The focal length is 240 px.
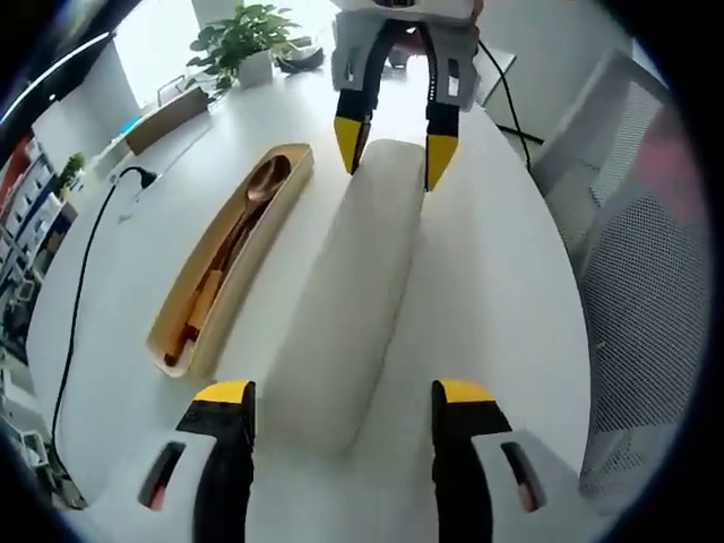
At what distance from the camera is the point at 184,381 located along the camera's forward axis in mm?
129

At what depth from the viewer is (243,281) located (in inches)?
6.37

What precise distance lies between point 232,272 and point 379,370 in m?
0.11

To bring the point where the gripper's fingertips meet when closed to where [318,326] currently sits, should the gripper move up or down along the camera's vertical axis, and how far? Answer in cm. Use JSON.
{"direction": "up", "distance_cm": 2.0}

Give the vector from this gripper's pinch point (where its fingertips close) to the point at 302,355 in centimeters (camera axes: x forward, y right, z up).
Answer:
(0.2, -2.6, 0.4)

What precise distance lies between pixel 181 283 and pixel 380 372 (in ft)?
0.51

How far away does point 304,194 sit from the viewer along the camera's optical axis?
21.6 centimetres

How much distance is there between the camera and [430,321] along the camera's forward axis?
14.3 centimetres

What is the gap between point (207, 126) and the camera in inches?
16.56

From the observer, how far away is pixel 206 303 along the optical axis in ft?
0.49

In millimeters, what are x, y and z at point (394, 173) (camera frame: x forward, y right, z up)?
(159, 29, 71)

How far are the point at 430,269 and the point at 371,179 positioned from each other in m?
0.08

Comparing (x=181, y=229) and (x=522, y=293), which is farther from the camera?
(x=181, y=229)

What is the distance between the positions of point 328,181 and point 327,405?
0.638 ft

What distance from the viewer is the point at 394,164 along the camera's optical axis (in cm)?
16.3

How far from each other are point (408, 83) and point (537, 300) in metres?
0.57

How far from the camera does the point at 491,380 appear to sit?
0.12 m

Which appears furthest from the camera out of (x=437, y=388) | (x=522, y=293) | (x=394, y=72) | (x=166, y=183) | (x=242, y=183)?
(x=394, y=72)

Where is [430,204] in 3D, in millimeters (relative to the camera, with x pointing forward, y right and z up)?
(196, 67, 60)

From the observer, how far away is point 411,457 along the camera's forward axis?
101 mm

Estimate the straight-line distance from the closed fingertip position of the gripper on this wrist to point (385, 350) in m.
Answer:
0.02

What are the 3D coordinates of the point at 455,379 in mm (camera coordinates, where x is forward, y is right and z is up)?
(122, 60, -63)

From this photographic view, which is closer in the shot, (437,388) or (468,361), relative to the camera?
(437,388)

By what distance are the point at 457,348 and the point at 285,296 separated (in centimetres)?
11.8

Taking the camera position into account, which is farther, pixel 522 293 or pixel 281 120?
pixel 281 120

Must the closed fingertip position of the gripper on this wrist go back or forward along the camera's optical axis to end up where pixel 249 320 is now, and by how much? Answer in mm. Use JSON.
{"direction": "forward", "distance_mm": 28}

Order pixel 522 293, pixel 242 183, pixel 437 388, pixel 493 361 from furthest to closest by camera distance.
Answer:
pixel 242 183 > pixel 522 293 > pixel 493 361 > pixel 437 388
